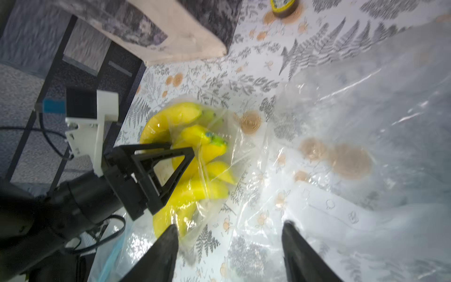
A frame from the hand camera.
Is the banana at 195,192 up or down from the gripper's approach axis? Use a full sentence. In the gripper's own frame, pointing straight at the banana at 195,192 requires the gripper to move down.
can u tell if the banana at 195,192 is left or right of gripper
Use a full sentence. With the gripper as reference, the banana at 195,192 sits to the left.
